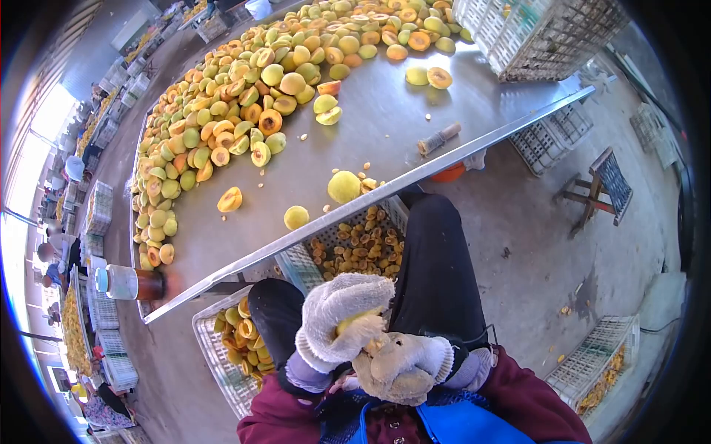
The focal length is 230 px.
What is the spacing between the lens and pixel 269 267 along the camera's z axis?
893 mm

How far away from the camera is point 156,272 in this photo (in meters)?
0.523

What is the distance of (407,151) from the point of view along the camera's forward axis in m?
0.453

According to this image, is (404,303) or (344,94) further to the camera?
(344,94)

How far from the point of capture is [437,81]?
0.442m

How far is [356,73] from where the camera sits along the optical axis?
1.749 ft

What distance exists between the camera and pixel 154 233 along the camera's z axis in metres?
0.511

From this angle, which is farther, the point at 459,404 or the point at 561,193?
the point at 561,193

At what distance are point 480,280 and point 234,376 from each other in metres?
0.975

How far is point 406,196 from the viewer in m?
0.557

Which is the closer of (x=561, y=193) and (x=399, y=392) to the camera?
(x=399, y=392)

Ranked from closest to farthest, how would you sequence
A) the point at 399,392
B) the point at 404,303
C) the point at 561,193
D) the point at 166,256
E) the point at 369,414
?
the point at 399,392 → the point at 369,414 → the point at 404,303 → the point at 166,256 → the point at 561,193

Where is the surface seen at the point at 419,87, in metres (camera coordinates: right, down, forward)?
(0.178, -0.335, 0.485)

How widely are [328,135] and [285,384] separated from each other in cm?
49.8

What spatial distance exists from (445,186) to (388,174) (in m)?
0.482

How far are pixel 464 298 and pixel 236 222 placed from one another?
0.516 metres

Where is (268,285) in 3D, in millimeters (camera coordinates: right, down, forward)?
(-176, 144, 464)

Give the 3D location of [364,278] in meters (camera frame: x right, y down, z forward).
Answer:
(0.016, 0.058, 0.220)

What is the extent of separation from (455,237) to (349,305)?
0.828 feet

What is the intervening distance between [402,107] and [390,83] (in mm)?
92

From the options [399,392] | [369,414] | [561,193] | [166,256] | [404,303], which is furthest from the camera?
[561,193]

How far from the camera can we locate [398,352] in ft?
0.635

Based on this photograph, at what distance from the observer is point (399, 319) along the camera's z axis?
15.72 inches
